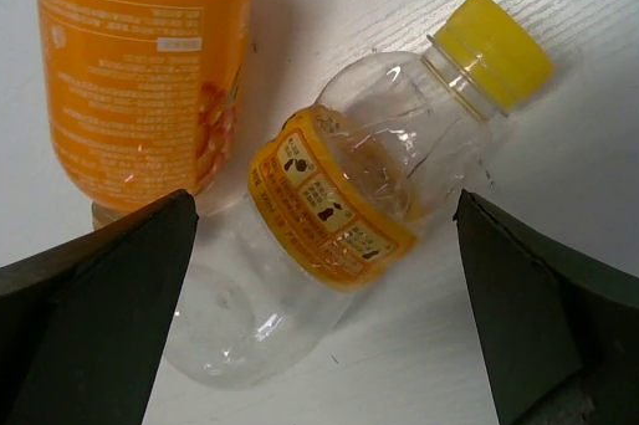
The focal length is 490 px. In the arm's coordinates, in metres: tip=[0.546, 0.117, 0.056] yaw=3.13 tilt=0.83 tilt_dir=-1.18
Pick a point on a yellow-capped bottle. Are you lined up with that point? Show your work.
Yellow-capped bottle: at (348, 187)
Where the gripper would land if lowered straight down: (326, 204)
Gap right in the image: about 0.014 m
Gap up in the image: about 0.009 m
Image right, in the arm's axes = (cos(yaw), sin(yaw)) = (cos(3.13), sin(3.13)) = (-1.000, 0.012)
Image up, in the arm's axes = (-sin(yaw), cos(yaw)) = (-0.012, -1.000)
Move = gap right * image right + gap up * image up = 0.014 * (-1.000, 0.012) + 0.009 * (-0.012, -1.000) = (-0.014, -0.009) m
New position = tip + move = (0.546, 0.117) + (-0.014, -0.009) = (0.532, 0.108) m
Distance to move = sqrt((-0.014)^2 + (-0.009)^2) = 0.017 m
Lined up (within 0.02 m)? 0.017 < 0.02, so yes
